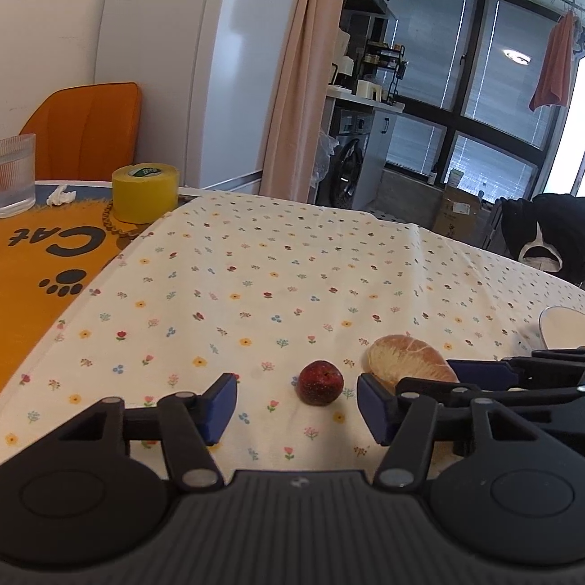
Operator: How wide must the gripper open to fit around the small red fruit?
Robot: about 2.8 centimetres
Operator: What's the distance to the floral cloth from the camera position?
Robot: about 27.7 centimetres
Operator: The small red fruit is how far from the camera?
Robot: about 17.9 centimetres
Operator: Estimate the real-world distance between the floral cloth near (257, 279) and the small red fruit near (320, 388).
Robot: about 12.6 centimetres
